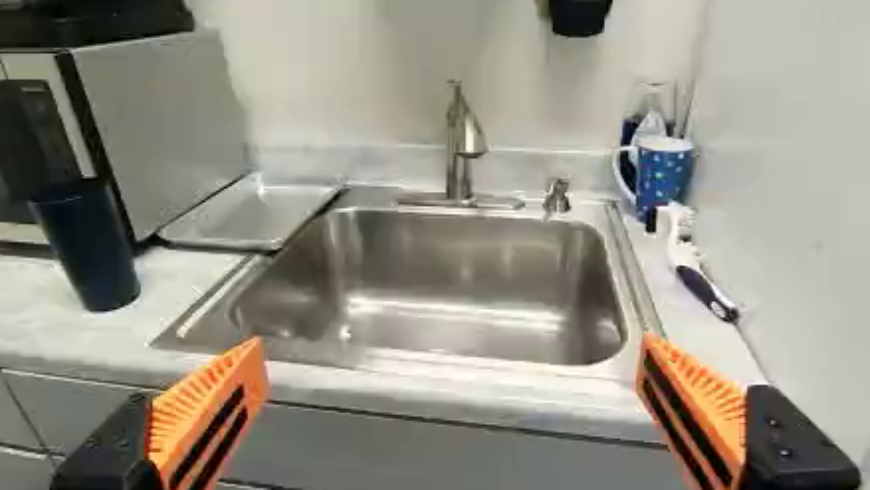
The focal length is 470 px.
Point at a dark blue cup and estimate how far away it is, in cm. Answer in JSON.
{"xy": [90, 243], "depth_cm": 58.3}
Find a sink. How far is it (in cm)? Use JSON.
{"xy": [425, 286], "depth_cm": 95.5}
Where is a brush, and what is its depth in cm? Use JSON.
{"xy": [696, 266], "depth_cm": 68.8}
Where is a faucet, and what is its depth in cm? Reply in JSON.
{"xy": [466, 141], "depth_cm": 70.7}
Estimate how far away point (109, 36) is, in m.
0.694
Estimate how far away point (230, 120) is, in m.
0.961
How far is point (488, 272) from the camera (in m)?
0.920
